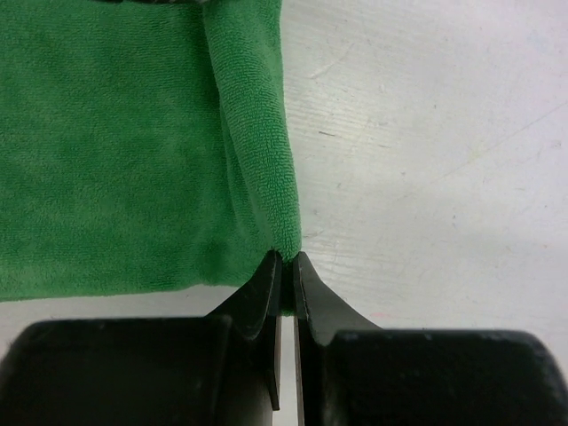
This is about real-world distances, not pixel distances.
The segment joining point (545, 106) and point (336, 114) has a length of 13.6 centimeters.
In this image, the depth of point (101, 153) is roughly 17.6 centimeters.
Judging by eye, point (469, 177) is 21.6 centimeters from the camera.
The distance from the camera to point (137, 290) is 18.9 centimeters.
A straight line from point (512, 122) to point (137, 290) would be 24.3 centimeters long.
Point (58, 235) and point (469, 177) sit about 23.6 centimeters from each other.
